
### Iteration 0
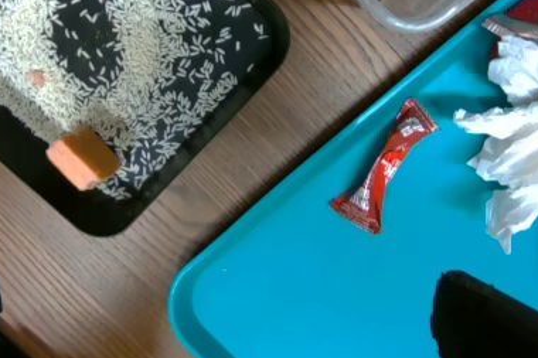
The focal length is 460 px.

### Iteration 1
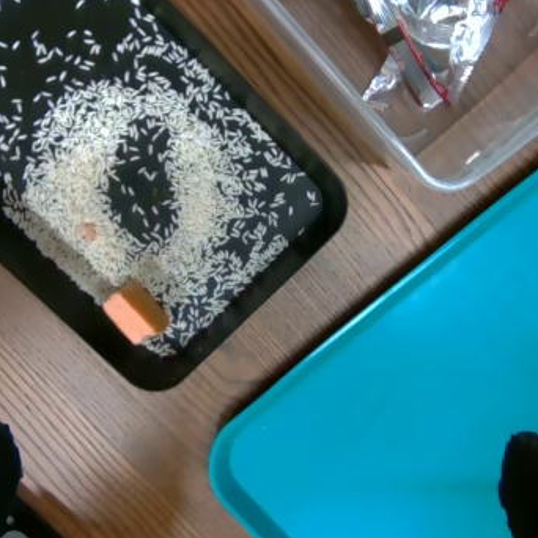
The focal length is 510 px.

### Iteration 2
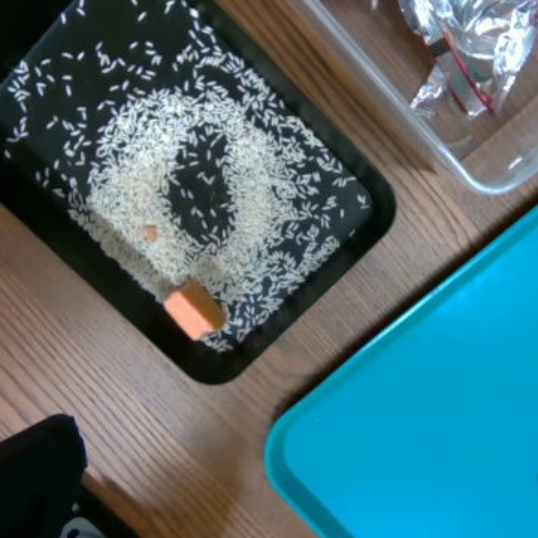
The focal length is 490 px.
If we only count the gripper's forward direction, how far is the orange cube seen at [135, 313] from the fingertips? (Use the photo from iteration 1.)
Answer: Approx. 20.7 cm.
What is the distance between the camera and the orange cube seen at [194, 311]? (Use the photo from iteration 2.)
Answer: Approx. 32.3 cm.
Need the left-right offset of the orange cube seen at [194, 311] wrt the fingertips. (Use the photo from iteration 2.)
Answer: Left 7.9 cm.
